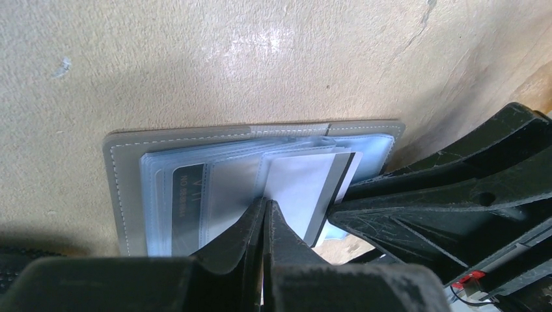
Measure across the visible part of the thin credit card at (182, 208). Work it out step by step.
Real size ≈ 1.3 cm
Endpoints: (172, 208), (200, 210)
Apparent size = sqrt((200 - 172)^2 + (210 - 208)^2) = 28 px
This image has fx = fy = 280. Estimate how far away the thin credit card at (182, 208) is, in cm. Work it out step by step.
Depth = focal length * real size / apparent size = 280 * 1.3 / 28 = 13.0 cm
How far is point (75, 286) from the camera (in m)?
0.030
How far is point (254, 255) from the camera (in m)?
0.077
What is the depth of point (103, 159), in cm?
10.7
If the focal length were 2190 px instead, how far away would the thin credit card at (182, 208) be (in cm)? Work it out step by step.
Depth = focal length * real size / apparent size = 2190 * 1.3 / 28 = 101.7 cm
